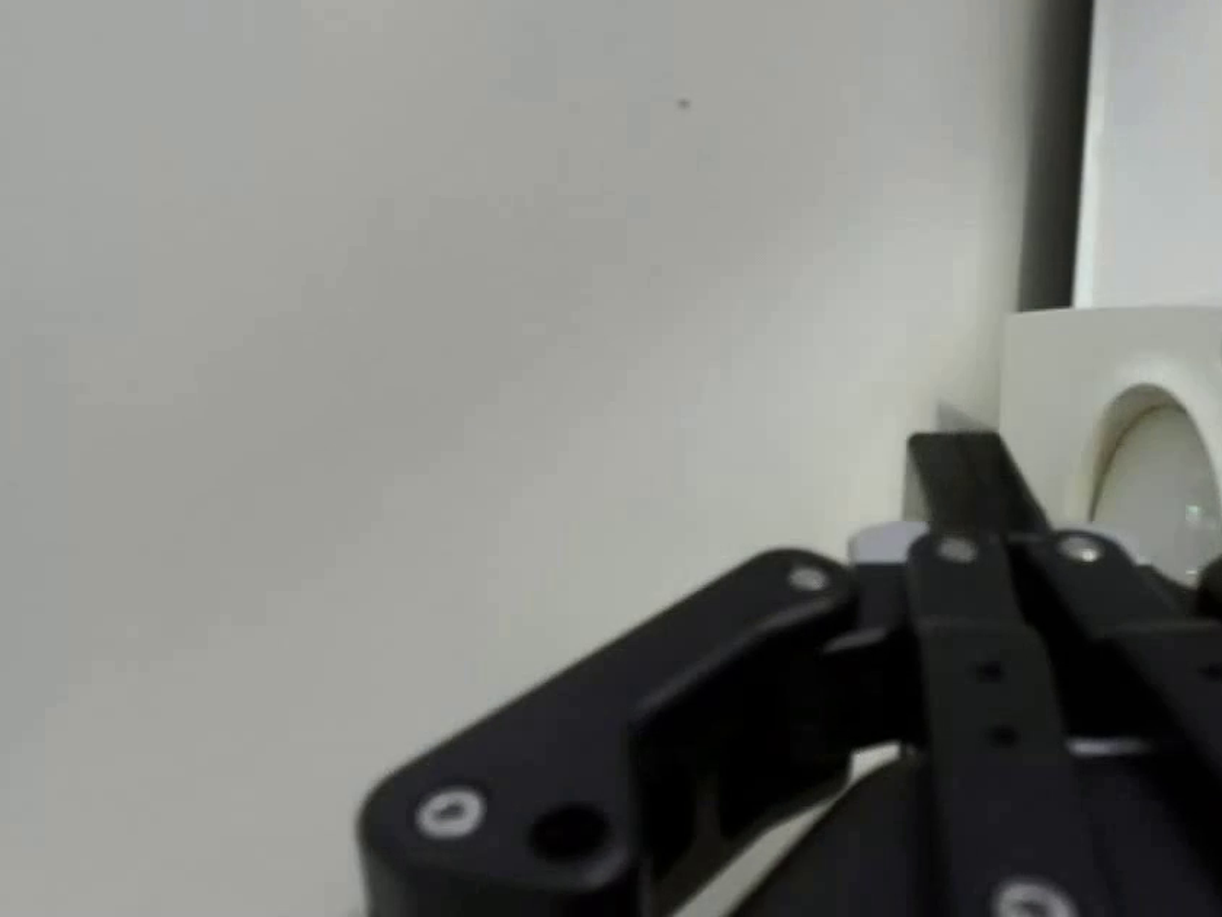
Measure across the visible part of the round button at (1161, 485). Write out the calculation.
Physical size ≈ 1.9 cm
Edge pixels: (1109, 463), (1220, 511)
Size in pixels = √((1220 - 1109)² + (511 - 463)²) = 121 px
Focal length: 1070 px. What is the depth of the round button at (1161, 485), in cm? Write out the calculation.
Depth = focal length · physical size / size in pixels = 1070 · 1.9 / 121 = 16.8 cm
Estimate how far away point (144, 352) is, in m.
0.09
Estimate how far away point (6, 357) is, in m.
0.08
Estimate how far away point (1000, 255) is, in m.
0.23
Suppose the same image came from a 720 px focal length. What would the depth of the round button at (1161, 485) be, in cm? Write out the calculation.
Depth = focal length · physical size / size in pixels = 720 · 1.9 / 121 = 11.3 cm
